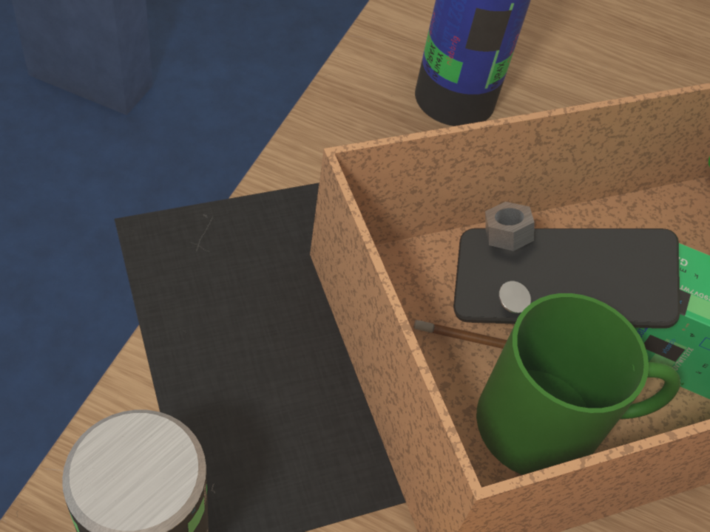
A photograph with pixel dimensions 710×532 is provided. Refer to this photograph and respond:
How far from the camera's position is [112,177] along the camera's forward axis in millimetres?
1894

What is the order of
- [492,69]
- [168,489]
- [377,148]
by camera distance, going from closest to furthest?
[168,489], [377,148], [492,69]

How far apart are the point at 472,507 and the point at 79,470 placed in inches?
8.18

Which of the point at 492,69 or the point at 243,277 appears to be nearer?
the point at 243,277

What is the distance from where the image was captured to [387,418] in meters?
0.596

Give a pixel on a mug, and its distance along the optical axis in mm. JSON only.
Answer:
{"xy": [574, 371], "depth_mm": 643}

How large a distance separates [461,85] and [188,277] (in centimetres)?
28.8

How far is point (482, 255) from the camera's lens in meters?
0.653

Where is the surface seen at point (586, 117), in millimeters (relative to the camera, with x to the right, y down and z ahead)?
(173, -111, 675)

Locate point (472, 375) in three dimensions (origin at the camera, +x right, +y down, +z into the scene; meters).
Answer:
(0.086, 0.080, 0.656)

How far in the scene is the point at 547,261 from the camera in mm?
638

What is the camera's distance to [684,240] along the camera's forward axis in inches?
29.90

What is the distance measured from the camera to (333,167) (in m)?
0.603

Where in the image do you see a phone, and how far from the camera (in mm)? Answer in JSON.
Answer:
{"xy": [575, 267], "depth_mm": 632}

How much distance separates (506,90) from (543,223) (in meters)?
0.164

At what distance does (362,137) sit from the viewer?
2.598 ft

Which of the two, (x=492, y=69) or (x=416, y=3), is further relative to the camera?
(x=416, y=3)

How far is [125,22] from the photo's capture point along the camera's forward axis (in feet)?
6.006

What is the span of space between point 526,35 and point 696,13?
0.203 m
